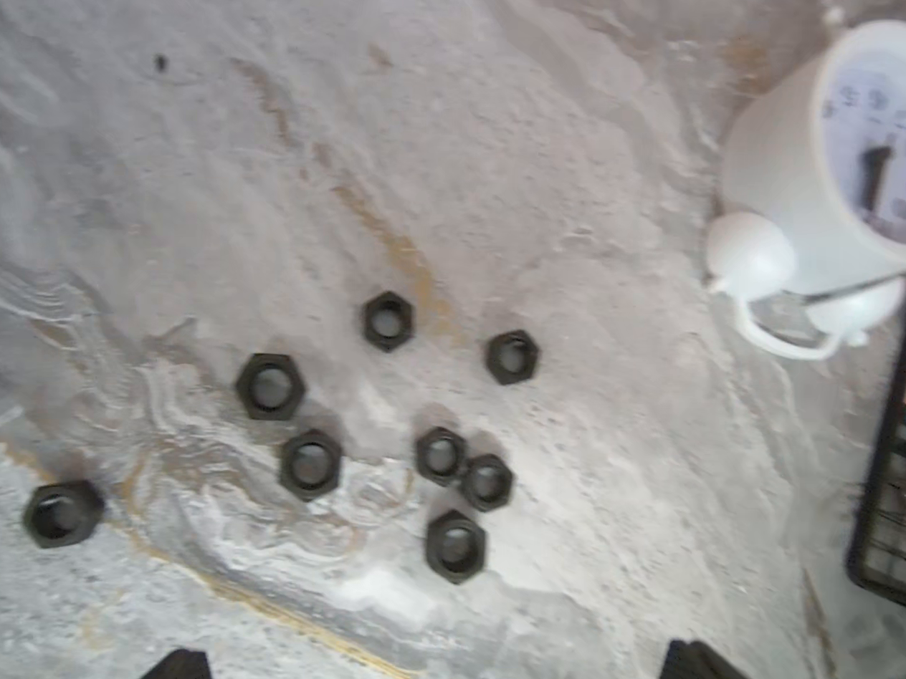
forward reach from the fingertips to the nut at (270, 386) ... 8 centimetres
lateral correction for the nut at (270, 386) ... left
